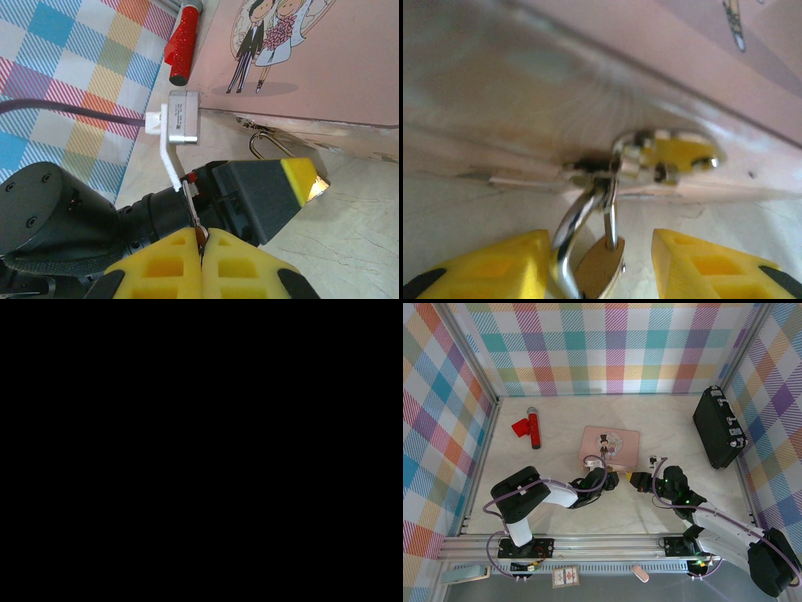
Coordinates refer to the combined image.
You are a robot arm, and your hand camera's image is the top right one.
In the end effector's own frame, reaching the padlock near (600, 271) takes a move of 0 mm left, 1 mm down and 12 mm back.
